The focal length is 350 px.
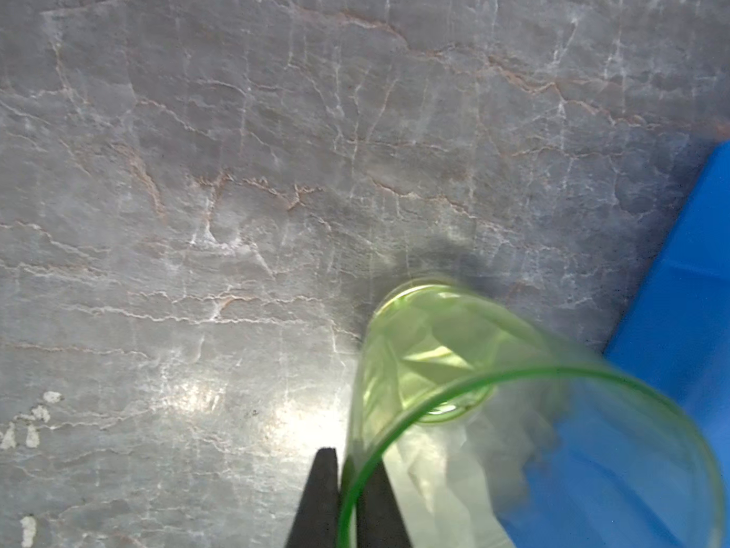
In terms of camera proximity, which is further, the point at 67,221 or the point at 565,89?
the point at 565,89

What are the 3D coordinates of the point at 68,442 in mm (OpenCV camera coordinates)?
(-136, 72, 154)

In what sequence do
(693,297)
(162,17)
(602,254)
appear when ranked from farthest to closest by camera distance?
1. (602,254)
2. (693,297)
3. (162,17)

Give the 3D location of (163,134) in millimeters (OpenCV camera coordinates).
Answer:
(-80, -51, 133)

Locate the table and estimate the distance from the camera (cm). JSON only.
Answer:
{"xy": [211, 398], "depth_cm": 16.1}

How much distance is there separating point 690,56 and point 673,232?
72 millimetres

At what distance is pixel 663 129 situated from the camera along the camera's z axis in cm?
16.9

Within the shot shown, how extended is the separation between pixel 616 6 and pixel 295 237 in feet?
0.528

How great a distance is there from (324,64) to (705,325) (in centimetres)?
17.6

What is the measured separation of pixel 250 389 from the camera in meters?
0.163

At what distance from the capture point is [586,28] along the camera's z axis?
15.3 cm

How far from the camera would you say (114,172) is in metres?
0.133

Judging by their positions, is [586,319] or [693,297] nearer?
[693,297]

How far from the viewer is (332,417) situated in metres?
0.173

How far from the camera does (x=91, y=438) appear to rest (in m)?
0.155

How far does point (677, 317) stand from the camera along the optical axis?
0.160 meters

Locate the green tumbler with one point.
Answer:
[511, 420]

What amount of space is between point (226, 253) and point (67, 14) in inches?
3.84

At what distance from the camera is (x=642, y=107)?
165 millimetres
